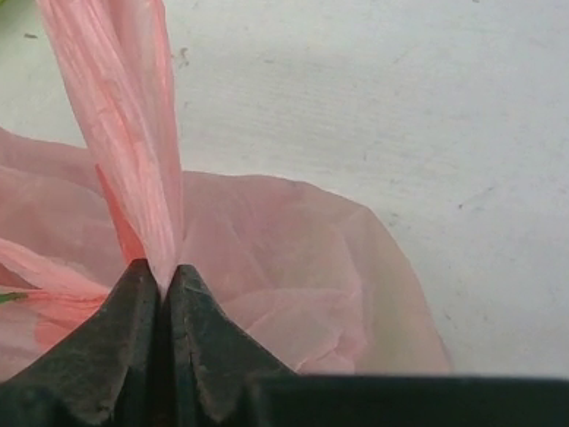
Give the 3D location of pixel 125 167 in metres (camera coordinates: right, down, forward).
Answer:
(-0.034, -0.010, 0.133)

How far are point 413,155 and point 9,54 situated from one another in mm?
297

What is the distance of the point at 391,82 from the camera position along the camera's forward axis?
1.287ft

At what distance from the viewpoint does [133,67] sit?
5.71 inches

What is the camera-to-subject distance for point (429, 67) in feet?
1.29

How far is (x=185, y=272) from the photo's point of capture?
13.0cm

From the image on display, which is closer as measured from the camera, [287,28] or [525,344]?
[525,344]

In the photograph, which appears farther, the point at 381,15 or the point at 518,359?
the point at 381,15

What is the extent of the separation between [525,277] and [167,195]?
254 mm

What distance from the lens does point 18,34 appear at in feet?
1.48

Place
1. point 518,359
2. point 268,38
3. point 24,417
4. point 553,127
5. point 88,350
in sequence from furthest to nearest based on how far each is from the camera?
point 268,38
point 553,127
point 518,359
point 88,350
point 24,417

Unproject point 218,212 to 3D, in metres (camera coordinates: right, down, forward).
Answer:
(-0.039, -0.001, 0.364)

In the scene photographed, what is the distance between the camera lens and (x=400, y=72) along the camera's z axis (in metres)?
0.39

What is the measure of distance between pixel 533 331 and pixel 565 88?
5.41 inches

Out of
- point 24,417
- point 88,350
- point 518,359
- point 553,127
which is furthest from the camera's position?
point 553,127

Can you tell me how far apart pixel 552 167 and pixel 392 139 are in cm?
8.2

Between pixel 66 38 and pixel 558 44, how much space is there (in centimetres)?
32.5

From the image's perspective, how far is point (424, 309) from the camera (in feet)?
1.10

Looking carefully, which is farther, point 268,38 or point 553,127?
point 268,38

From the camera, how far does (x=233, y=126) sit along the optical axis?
0.40m

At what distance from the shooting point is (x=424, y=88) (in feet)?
1.27

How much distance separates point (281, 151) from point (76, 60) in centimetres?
25.1

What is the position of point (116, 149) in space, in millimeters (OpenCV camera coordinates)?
(-37, -14, 134)
